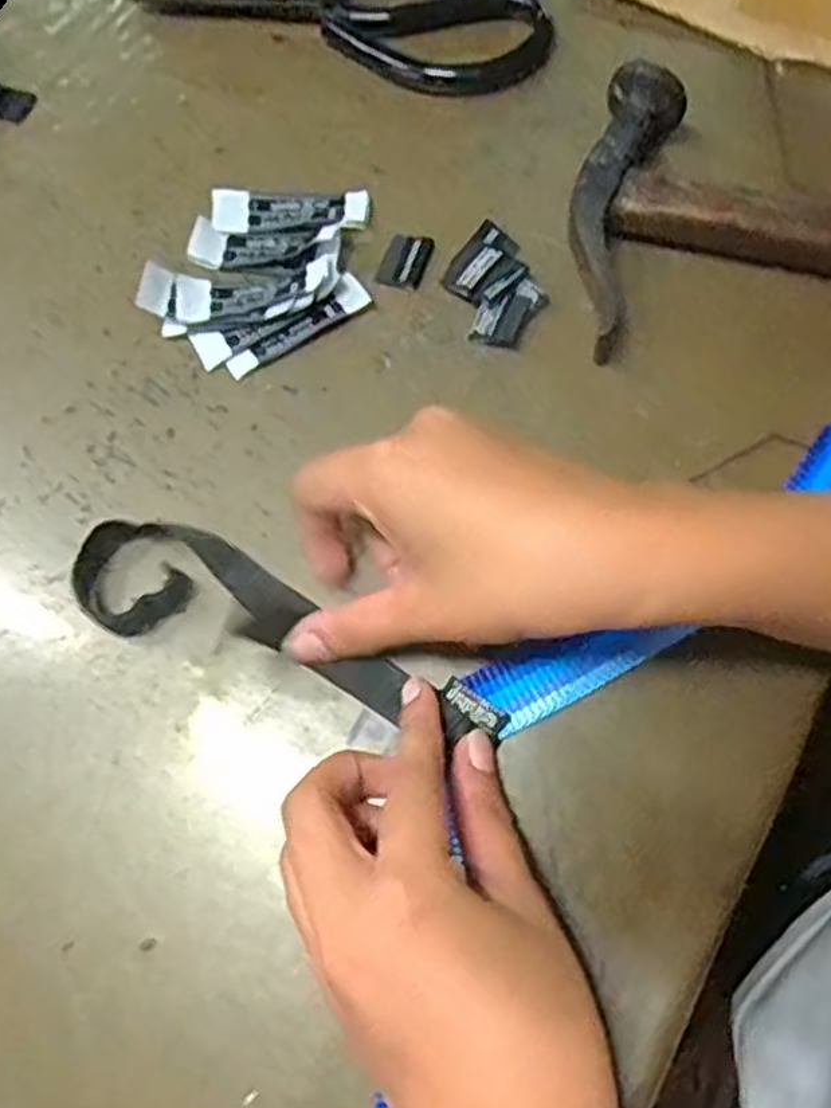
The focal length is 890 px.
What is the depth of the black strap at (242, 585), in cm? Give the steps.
Opposite edges: (71, 569), (406, 673)
Real span ≈ 12.2 cm
Apparent span = sqrt((406 - 71)^2 + (673 - 569)^2) = 351 px
Depth = focal length * real span / apparent span = 890 * 12.2 / 351 = 30.9 cm
